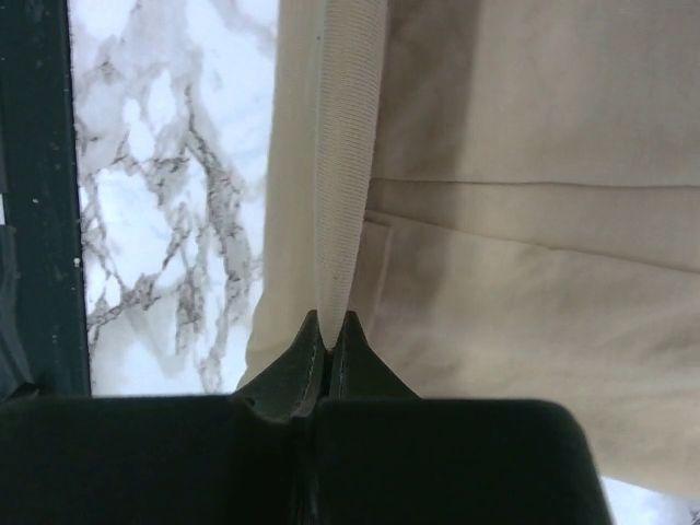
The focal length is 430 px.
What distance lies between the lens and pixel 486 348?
175 millimetres

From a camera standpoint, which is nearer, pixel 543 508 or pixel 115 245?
pixel 543 508

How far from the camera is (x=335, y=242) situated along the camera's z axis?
127 millimetres

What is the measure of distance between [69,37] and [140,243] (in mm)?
97

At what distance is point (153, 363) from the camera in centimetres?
22.2

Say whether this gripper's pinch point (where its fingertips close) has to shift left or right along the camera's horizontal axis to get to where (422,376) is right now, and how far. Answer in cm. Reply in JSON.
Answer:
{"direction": "right", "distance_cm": 3.6}

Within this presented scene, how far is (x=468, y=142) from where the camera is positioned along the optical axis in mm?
159

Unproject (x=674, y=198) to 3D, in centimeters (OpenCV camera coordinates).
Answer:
(11.0, -2.3, 14.5)

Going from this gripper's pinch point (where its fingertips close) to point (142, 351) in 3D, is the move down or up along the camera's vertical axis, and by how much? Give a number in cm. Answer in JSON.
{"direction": "down", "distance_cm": 2.6}

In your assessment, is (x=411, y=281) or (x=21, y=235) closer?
(x=411, y=281)

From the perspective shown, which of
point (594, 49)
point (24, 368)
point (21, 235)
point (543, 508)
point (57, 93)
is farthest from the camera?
point (24, 368)

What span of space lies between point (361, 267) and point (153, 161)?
109mm

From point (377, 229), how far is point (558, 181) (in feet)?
0.225

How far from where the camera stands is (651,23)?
13.5 centimetres

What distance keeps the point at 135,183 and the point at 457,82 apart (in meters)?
0.150

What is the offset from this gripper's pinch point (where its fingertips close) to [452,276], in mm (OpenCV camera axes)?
(46, -15, 23)

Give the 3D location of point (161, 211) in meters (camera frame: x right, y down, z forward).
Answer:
(-0.090, -0.025, 0.201)

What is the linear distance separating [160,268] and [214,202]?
1.80 inches

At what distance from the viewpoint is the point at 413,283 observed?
0.577 feet

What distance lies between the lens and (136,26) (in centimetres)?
18.4

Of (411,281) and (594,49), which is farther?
(411,281)

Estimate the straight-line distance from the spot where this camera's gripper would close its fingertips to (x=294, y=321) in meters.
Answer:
0.044

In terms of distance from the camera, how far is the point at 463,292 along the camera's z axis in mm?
172

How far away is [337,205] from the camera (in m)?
0.128

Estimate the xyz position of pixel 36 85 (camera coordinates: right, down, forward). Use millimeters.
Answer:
(-151, -85, 202)

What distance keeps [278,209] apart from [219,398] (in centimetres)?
15.3

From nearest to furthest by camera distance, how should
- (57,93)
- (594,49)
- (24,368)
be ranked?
(594,49) → (57,93) → (24,368)
